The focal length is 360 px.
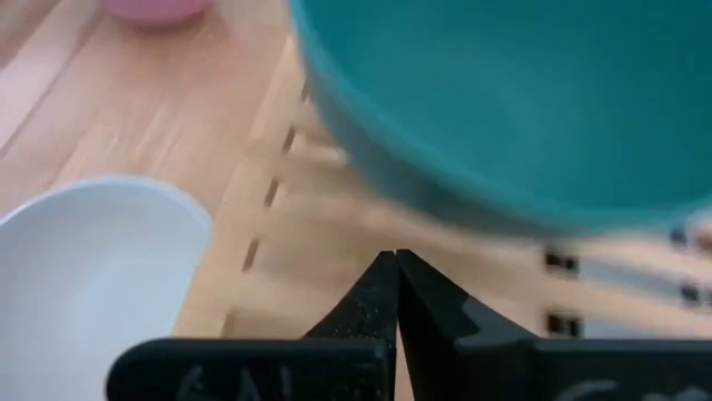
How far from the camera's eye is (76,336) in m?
0.242

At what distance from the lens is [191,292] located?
5.18 inches

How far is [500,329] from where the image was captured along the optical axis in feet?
0.199

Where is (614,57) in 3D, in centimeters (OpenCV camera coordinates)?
(9.0, -5.1, 12.5)

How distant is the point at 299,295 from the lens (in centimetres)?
13.6

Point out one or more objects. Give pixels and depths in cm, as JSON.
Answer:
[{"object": "slats", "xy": [333, 256], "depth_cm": 14.4}]

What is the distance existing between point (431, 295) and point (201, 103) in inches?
13.78

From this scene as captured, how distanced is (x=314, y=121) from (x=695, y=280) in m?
0.193

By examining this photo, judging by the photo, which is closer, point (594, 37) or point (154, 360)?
point (154, 360)

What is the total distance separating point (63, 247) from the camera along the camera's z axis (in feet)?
0.814

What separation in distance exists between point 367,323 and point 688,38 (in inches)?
5.34

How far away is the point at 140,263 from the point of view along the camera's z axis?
270mm

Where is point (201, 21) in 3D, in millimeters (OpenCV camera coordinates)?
(-174, -202, 397)

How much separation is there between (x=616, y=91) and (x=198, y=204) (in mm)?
301

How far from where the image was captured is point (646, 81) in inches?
4.62

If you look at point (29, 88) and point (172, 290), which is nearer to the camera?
point (172, 290)

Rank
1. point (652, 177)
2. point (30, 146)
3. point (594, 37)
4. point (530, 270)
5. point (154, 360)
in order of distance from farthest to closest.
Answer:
point (30, 146), point (530, 270), point (594, 37), point (652, 177), point (154, 360)

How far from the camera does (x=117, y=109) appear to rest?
13.30 inches
